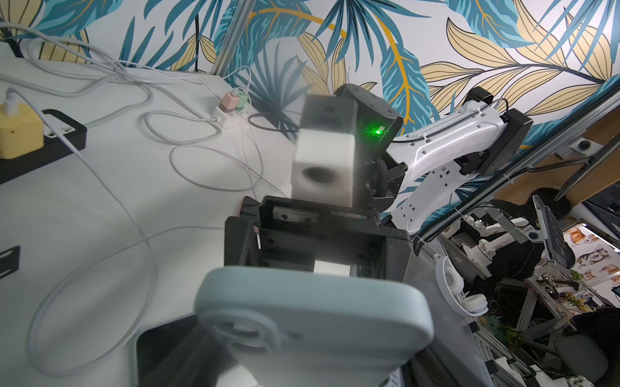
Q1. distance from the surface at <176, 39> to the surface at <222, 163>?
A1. 39.9 cm.

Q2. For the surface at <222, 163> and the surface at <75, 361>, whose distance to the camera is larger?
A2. The surface at <222, 163>.

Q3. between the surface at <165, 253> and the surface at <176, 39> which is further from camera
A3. The surface at <176, 39>.

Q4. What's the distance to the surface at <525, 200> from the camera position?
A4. 82.5 cm.

